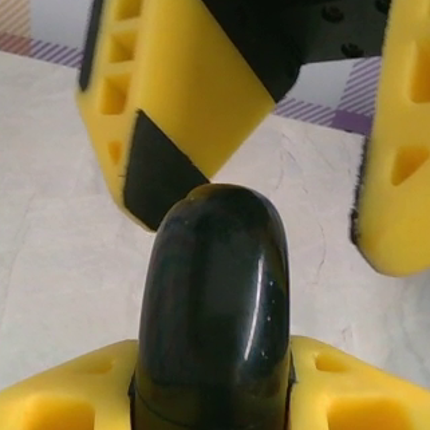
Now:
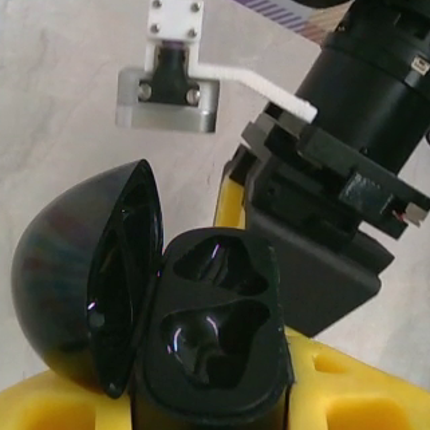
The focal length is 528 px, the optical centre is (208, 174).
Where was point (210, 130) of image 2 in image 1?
hidden
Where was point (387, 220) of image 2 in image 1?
moved
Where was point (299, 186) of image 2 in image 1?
hidden
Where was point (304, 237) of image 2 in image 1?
hidden
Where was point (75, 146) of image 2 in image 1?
[27, 304]
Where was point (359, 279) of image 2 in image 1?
moved
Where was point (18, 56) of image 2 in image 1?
out of view
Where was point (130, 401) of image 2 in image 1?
on the gripper
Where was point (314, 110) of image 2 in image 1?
hidden
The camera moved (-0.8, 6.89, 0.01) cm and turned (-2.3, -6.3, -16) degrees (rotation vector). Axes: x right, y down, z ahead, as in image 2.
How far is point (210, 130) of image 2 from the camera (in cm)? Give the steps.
Same point in image 1: hidden, so can't triangulate
Estimated depth ~ 20.8 cm
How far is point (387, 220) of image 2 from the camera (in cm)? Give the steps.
Same point in image 1: it moved, so can't triangulate
Estimated depth ~ 20.5 cm
